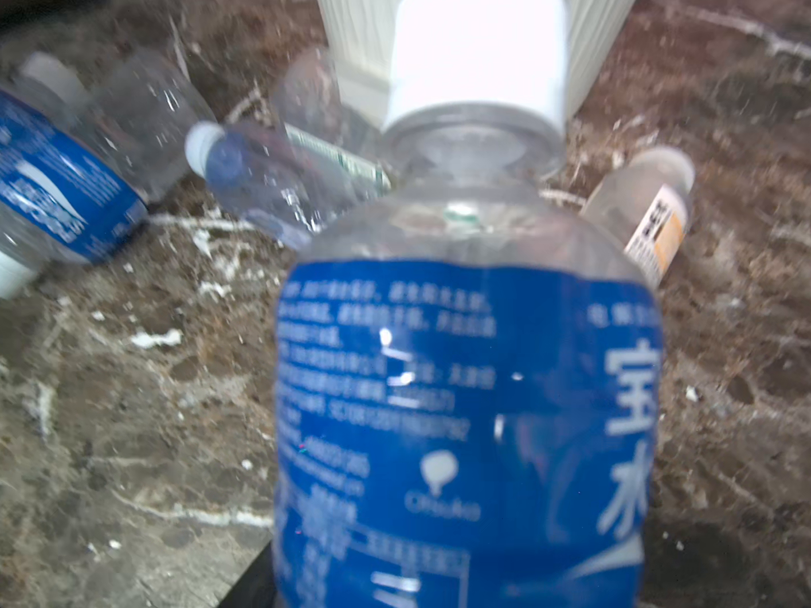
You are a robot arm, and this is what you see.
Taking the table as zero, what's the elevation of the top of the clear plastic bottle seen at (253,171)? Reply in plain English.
It reaches 5.3 centimeters.
